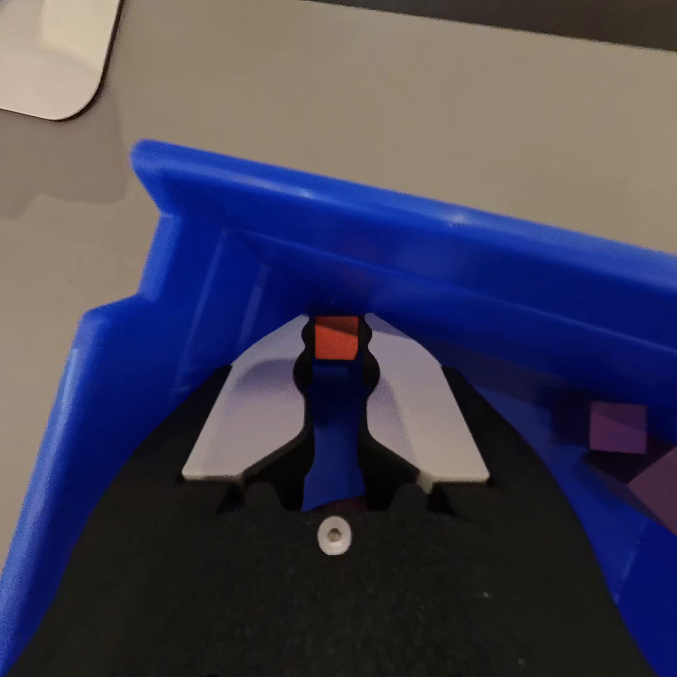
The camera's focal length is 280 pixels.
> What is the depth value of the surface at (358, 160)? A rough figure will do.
15 cm.
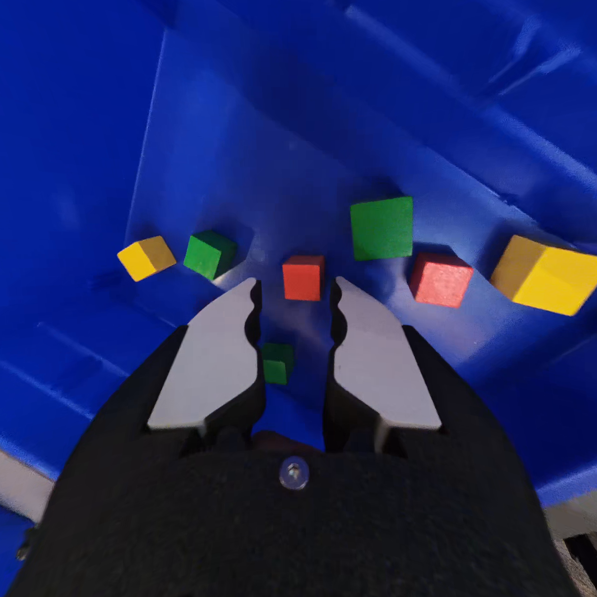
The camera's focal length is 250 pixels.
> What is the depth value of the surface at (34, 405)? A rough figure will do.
13 cm.
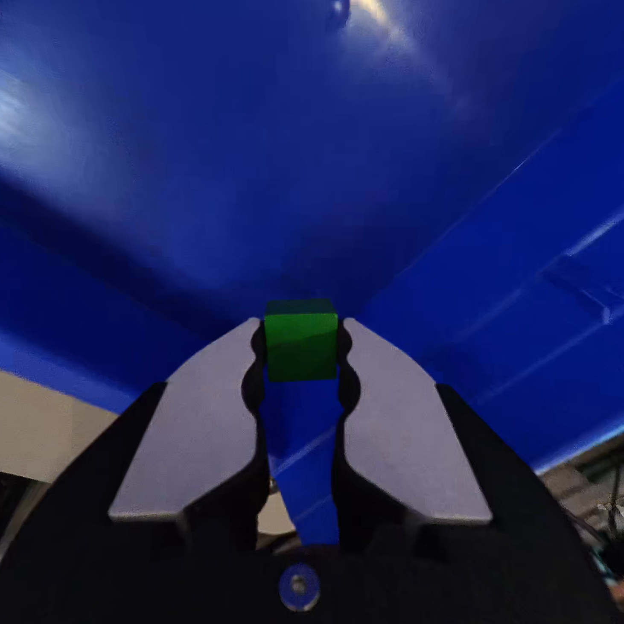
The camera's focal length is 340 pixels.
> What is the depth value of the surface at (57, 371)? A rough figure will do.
11 cm.
